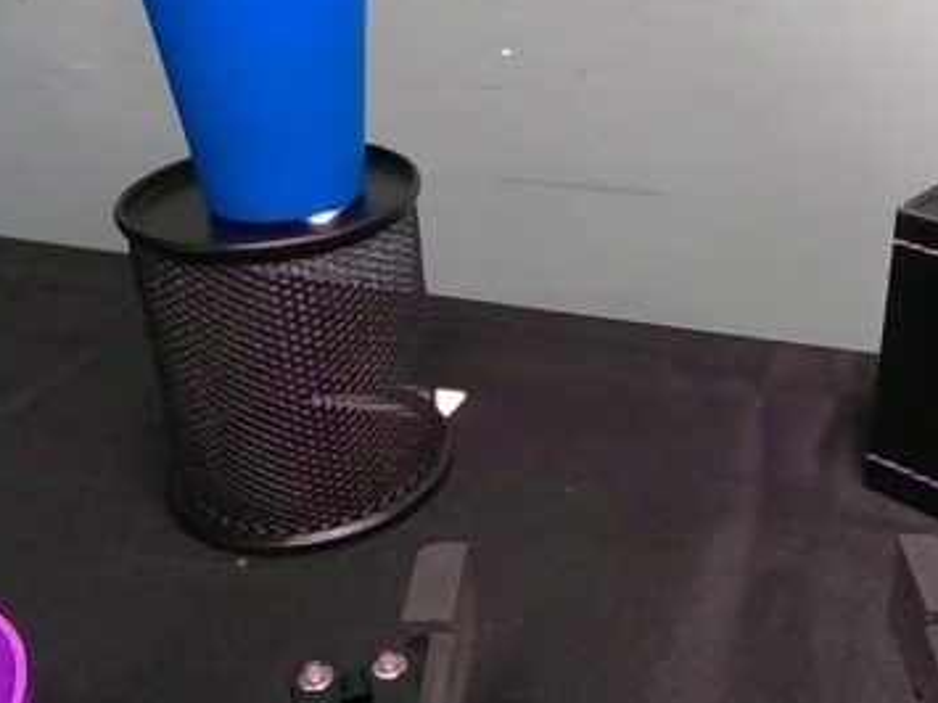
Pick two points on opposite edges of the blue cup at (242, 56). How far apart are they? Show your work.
Real size ≈ 5.0 cm
Edge pixels: (162, 56), (363, 56)
Apparent size = 363 − 162 = 201 px
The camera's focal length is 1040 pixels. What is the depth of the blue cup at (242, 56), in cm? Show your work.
Depth = focal length × real size / apparent size = 1040 × 5.0 / 201 = 25.9 cm
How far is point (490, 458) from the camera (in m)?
0.34
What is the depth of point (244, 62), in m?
0.26
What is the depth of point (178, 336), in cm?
28.1
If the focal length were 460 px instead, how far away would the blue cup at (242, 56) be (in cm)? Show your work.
Depth = focal length × real size / apparent size = 460 × 5.0 / 201 = 11.4 cm
